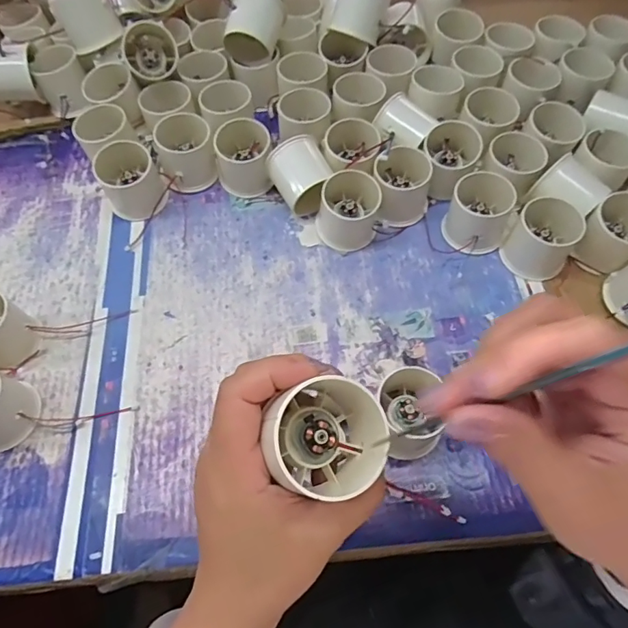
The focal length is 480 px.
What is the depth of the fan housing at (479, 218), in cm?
43.1
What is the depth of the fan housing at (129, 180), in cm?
45.3
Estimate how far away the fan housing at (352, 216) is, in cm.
44.1
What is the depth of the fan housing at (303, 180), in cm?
45.0
